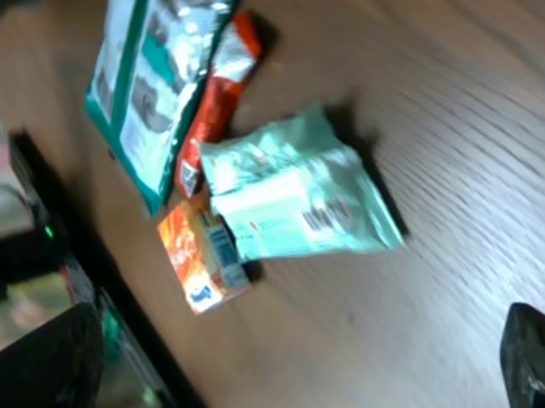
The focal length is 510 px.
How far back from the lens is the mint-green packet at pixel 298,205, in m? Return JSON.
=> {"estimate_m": 0.254}
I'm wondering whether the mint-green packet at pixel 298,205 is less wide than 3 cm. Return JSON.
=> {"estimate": false}
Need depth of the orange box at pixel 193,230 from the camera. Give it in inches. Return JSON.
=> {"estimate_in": 13.4}
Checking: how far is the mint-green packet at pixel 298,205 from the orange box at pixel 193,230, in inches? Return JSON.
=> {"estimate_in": 4.5}
